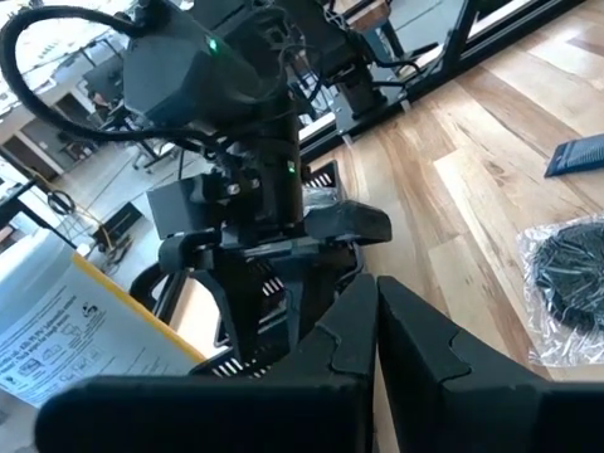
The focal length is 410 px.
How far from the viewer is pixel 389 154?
568 millimetres

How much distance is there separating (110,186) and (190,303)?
5028mm

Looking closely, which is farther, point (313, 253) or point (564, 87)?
point (564, 87)

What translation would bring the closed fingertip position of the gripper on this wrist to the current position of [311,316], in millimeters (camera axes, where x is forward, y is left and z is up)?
(164, 13, -40)

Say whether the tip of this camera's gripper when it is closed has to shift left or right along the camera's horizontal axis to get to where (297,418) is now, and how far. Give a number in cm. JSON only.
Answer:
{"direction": "left", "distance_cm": 2.0}

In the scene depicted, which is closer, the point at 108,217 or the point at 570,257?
the point at 570,257

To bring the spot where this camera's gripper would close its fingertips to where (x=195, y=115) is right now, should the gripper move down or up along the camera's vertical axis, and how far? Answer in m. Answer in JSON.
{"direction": "up", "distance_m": 0.088}

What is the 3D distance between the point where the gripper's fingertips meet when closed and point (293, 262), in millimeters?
156

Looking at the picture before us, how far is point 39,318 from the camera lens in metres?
0.30

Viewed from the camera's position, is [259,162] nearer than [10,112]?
Yes

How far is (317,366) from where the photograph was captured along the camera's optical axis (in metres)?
0.06

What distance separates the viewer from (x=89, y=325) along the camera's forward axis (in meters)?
0.32

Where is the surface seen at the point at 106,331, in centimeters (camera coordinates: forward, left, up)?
(32.7, 15.0, -8.1)

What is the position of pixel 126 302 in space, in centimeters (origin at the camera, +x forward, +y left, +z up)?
(35.2, 14.6, -6.4)

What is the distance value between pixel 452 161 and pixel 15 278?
42.3cm

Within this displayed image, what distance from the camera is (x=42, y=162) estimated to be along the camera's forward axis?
478.3 cm

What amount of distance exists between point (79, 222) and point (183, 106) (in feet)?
15.47

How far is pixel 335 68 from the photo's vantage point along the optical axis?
615mm

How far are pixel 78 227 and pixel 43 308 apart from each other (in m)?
4.57

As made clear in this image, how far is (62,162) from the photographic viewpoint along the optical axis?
492.9cm

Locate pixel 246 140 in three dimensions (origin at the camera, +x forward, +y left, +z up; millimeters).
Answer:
(274, 36, 57)

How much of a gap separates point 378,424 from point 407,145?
0.39 m

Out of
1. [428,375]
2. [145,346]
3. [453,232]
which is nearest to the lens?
[428,375]

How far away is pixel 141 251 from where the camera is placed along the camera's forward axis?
3733 millimetres

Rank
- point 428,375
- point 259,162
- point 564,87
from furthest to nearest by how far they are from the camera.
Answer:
point 564,87 → point 259,162 → point 428,375

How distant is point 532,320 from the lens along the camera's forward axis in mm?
264

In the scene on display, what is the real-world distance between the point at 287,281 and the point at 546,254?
0.639 ft
